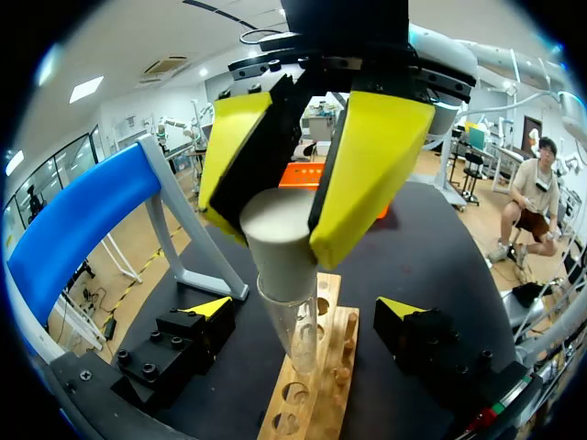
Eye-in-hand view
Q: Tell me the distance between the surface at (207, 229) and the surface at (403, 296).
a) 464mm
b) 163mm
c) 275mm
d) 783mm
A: a)
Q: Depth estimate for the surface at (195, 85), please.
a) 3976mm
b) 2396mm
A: a)
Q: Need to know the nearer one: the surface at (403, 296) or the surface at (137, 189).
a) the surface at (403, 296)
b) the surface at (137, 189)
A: b)
